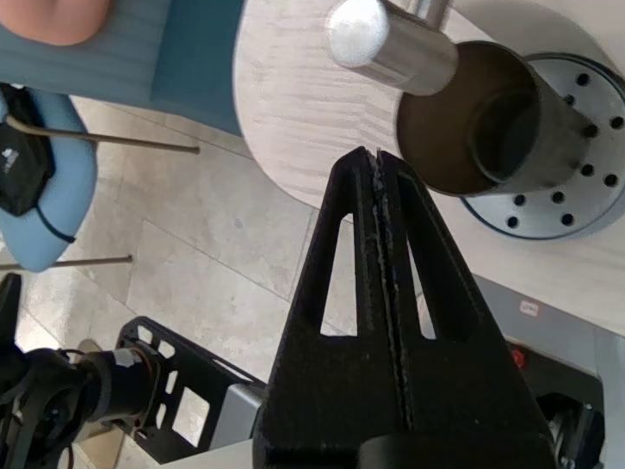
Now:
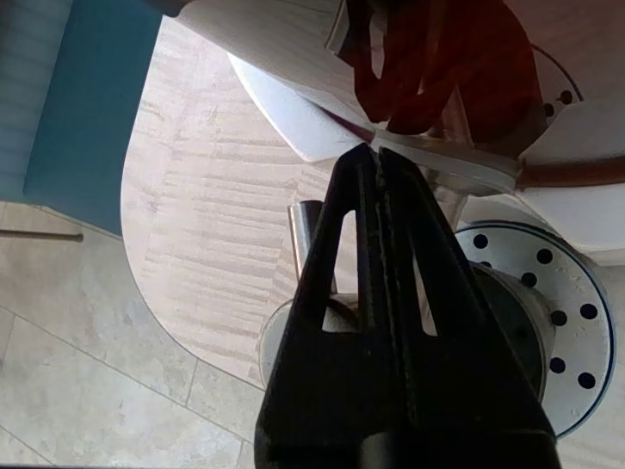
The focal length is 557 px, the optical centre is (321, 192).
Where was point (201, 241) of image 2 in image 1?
[299, 102]
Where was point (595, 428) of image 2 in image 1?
[622, 233]
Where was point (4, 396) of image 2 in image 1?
[137, 287]
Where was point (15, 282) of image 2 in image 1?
[144, 190]
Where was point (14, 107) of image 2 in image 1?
[142, 21]
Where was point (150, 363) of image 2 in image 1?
[258, 262]
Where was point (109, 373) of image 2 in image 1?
[223, 270]
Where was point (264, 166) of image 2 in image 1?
hidden
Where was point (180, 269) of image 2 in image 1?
[282, 127]
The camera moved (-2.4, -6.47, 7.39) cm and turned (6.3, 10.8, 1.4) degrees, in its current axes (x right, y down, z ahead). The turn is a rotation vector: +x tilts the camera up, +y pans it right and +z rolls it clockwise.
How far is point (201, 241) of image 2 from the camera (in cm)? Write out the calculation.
Match in image 1: (299, 102)
Lens distortion: small
Corrected for the turn = (299, 102) rotated by (-6.3, -10.8, -1.4) degrees = (191, 165)
Parallax in y = 165 - 241 = -76 px
Pixels from centre = 165 - 192 = -27 px
Depth = (focal length · move down - pixels from centre · move ahead) / parallax = (557 · (-6.47) - (-27) · 7.39) / (-76) = (-3603.79 - (-199.53)) / (-76) = -3404.26 / (-76) = 44.8 cm
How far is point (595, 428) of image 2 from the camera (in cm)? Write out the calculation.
Match in image 1: (622, 233)
Lens distortion: small
Corrected for the turn = (622, 233) rotated by (-6.3, -10.8, -1.4) degrees = (502, 284)
Parallax in y = 284 - 428 = -144 px
Pixels from centre = 284 - 192 = 92 px
Depth = (focal length · move down - pixels from centre · move ahead) / parallax = (557 · (-6.47) - 92 · 7.39) / (-144) = (-3603.79 - 679.88) / (-144) = -4283.67 / (-144) = 29.7 cm
